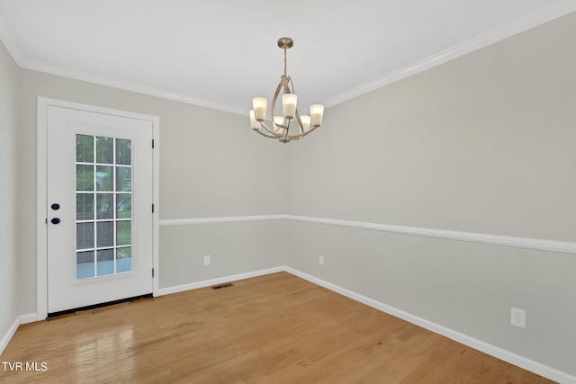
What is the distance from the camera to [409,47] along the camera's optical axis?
2320 millimetres

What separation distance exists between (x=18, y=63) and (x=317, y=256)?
381 centimetres

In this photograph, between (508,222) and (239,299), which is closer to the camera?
(508,222)

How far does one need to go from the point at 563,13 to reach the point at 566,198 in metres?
1.22

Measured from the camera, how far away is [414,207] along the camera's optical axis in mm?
2652

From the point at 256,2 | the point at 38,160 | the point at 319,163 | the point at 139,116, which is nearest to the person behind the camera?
the point at 256,2

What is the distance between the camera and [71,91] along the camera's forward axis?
2807 mm

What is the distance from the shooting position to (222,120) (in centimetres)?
379

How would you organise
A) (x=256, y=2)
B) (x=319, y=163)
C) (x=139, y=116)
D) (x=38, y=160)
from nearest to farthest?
(x=256, y=2) < (x=38, y=160) < (x=139, y=116) < (x=319, y=163)

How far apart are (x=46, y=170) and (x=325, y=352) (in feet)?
10.2

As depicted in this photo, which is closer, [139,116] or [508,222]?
[508,222]

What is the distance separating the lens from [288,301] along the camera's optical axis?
10.3ft

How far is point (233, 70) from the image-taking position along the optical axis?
2.75 meters

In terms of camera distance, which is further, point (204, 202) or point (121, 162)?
point (204, 202)

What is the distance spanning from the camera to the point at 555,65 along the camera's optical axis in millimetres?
1842

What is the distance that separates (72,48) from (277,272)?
358 cm

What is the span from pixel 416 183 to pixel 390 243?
27.1 inches

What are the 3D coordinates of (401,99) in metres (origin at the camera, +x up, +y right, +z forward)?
(0.94, 1.16, 2.77)

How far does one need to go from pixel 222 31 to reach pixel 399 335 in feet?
9.64

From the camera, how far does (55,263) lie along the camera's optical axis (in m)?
2.75

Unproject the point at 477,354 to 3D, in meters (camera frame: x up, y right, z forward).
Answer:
(-1.27, 1.48, 2.12)

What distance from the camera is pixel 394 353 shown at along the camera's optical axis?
7.04 ft

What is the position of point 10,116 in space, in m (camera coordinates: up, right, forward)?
(0.65, -2.40, 2.34)
